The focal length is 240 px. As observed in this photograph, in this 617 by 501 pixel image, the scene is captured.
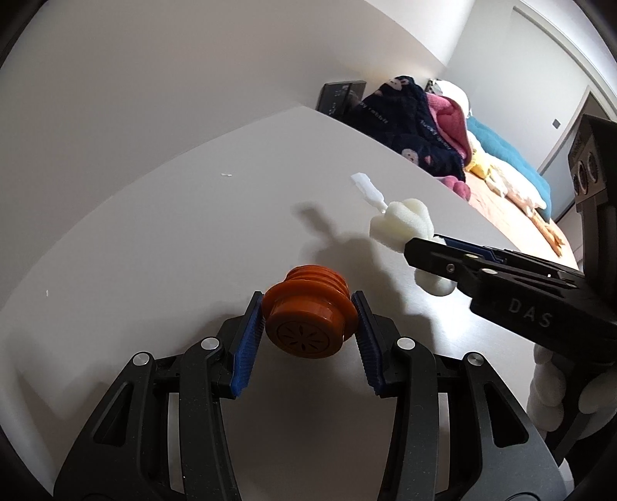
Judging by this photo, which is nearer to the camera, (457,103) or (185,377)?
(185,377)

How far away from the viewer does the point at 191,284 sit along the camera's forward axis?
5.43 inches

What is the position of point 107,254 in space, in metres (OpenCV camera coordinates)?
(-0.150, 0.007, 0.129)

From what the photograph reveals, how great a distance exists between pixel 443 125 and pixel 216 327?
0.514m

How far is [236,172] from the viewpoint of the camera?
0.680ft

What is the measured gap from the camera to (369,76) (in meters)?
0.441

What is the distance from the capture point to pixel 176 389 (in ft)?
0.206

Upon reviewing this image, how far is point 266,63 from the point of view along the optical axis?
0.690 ft

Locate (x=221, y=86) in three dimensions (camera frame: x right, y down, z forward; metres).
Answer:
(-0.088, -0.161, 0.188)

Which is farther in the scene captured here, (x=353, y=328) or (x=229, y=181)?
(x=229, y=181)

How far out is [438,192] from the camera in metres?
0.275

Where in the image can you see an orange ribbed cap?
(308, 314)

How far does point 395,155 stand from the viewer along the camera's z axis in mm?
304

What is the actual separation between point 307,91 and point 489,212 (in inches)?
40.19

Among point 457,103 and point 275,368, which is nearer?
point 275,368

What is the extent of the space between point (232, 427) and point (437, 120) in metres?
0.556

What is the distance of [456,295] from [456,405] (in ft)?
0.501

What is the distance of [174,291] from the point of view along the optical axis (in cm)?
13.2
